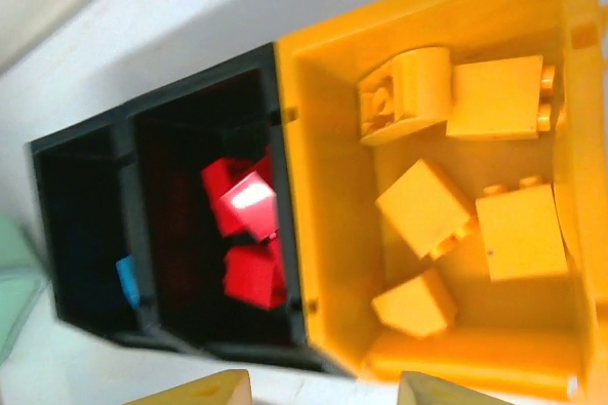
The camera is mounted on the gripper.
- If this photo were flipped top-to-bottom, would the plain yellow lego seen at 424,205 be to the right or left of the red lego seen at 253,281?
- Right
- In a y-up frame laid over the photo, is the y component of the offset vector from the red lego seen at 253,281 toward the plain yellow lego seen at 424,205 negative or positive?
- Positive
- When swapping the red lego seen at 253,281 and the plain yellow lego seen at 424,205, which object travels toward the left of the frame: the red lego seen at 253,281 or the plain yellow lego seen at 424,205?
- The plain yellow lego
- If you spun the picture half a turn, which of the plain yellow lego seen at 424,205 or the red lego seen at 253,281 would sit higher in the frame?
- The red lego
